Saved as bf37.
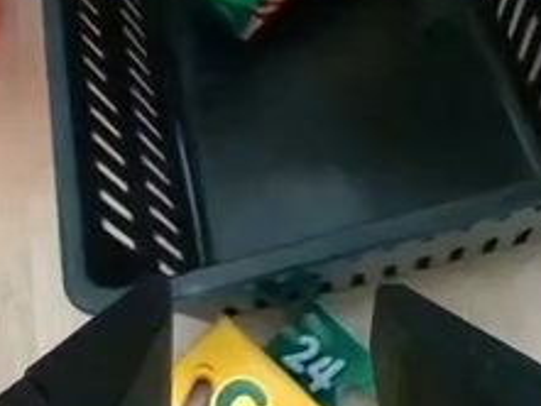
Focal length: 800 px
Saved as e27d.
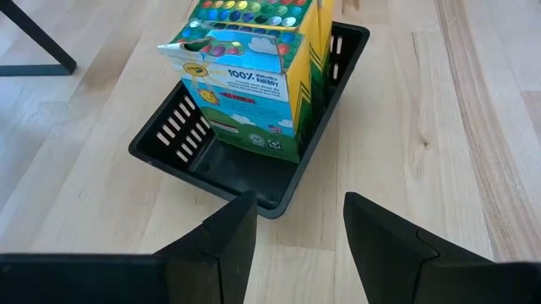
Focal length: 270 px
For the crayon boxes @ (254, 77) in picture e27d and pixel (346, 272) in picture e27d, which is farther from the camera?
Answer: The more distant is pixel (346, 272) in picture e27d.
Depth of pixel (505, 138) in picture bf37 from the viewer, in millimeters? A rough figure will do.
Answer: It's about 198 millimeters away.
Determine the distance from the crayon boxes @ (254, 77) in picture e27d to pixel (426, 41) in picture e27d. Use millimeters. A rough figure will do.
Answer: Looks like 213 millimeters.
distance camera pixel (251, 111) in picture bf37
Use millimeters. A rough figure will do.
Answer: It's roughly 213 millimeters from the lens.
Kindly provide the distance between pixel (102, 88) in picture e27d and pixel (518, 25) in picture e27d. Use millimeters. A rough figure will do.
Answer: That's roughly 421 millimeters.
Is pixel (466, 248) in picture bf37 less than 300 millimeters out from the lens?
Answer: Yes.
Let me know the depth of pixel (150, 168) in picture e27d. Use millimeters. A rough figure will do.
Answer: Around 236 millimeters.
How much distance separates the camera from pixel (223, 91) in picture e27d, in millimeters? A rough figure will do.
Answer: About 162 millimeters from the camera.
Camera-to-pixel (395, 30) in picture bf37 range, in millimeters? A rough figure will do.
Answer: Around 218 millimeters.
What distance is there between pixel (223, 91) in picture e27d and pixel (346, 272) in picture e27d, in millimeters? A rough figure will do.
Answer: It's about 138 millimeters.
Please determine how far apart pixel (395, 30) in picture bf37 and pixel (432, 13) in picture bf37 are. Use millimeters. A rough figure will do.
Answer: Straight line: 11 millimeters.
